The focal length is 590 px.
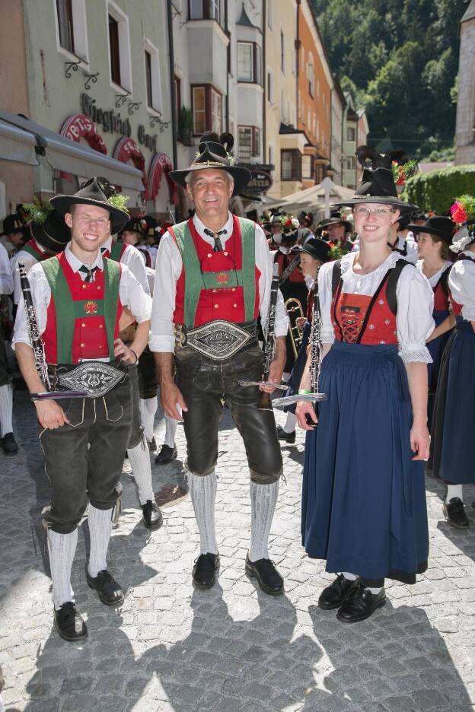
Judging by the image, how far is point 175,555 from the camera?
3971 millimetres

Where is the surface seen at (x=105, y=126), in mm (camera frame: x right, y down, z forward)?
(-2803, -4872, 12594)

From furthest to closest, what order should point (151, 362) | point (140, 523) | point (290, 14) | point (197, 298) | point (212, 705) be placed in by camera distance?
point (290, 14) → point (151, 362) → point (140, 523) → point (197, 298) → point (212, 705)

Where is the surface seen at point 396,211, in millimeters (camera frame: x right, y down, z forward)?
(823, -752, 3076)

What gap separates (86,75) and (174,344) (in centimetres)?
1018

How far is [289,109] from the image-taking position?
3625 centimetres

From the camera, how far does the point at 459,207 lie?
448cm

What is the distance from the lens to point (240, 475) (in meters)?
5.34

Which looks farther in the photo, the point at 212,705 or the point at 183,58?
the point at 183,58

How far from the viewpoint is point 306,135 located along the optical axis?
121 ft

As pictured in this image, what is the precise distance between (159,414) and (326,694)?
458 cm

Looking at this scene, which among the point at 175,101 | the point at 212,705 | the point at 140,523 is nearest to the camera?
the point at 212,705

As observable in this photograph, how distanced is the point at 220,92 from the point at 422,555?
2068 cm

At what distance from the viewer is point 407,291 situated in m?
2.91

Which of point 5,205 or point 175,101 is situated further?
point 175,101

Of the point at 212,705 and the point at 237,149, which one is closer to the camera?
the point at 212,705

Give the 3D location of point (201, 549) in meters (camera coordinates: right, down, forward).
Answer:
(-0.23, 1.22, 3.72)

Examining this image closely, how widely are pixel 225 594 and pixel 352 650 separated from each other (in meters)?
0.83

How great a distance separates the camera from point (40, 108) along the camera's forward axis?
9914mm

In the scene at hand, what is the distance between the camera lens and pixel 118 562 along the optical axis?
3.91 m

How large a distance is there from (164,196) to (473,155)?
25352 millimetres

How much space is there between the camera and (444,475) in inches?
173

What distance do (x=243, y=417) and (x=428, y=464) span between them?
2.25m
